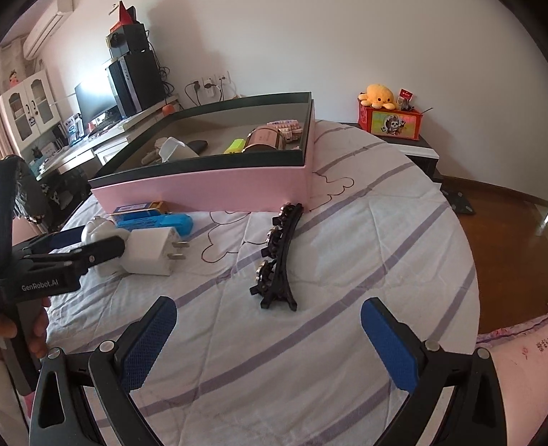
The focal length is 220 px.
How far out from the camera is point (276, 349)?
0.364 feet

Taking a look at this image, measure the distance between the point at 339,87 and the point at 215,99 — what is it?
2.443ft

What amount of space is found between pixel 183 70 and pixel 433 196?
147.7 centimetres

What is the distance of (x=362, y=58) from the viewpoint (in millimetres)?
900

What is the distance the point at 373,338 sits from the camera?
0.09 m

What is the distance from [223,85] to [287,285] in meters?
1.37

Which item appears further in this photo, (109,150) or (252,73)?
(252,73)

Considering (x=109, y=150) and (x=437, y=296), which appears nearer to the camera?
(x=437, y=296)

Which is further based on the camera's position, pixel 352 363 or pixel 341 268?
pixel 341 268

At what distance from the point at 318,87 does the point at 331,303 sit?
1284 millimetres

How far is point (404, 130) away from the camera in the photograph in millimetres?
954

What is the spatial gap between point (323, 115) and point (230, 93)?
578 mm

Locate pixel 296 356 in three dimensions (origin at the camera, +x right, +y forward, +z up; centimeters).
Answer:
(1.3, 10.6, -7.4)

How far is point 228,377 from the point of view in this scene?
0.10m

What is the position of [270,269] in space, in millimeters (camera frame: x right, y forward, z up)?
(-2, 143, -30)

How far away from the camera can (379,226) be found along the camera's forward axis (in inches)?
6.53

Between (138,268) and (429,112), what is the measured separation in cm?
156.8

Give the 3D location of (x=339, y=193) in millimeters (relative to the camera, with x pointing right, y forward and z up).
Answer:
(62, 202, 28)

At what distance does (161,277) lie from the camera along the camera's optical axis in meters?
0.16

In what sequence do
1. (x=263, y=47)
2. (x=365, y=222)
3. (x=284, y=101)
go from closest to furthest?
(x=365, y=222), (x=284, y=101), (x=263, y=47)

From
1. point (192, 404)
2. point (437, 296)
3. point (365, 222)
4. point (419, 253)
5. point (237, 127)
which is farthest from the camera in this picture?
point (237, 127)

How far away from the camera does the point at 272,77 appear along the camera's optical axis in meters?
1.08

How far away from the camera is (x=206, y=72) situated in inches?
42.30
